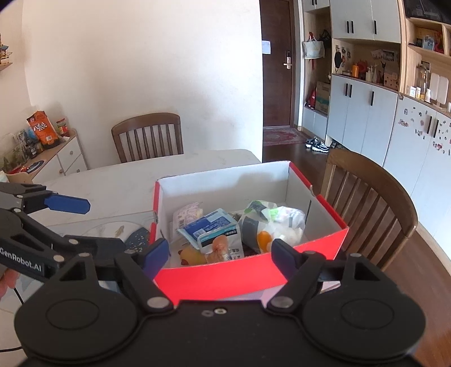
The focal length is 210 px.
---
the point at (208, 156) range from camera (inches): 28
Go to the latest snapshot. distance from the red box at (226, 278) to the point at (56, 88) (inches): 60
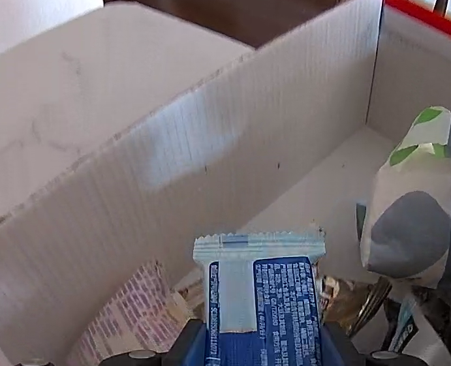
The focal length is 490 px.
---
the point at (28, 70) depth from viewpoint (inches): 17
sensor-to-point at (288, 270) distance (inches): 7
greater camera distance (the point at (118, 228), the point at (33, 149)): point at (33, 149)
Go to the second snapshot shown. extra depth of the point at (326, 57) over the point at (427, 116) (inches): 3
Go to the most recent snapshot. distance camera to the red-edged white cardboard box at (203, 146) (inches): 9
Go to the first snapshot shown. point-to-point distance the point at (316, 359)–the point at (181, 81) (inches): 53
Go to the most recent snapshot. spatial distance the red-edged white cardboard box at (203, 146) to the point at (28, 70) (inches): 11
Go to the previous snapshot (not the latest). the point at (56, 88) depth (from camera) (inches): 37
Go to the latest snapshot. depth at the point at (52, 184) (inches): 7
